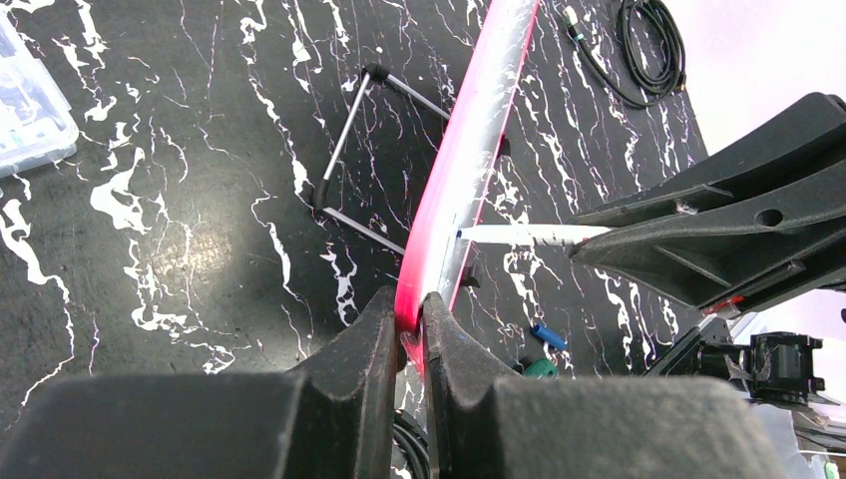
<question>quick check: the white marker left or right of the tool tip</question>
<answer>Right.</answer>
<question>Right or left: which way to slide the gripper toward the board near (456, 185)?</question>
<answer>Right.</answer>
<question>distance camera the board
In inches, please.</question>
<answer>Roughly 4.6 in.</answer>
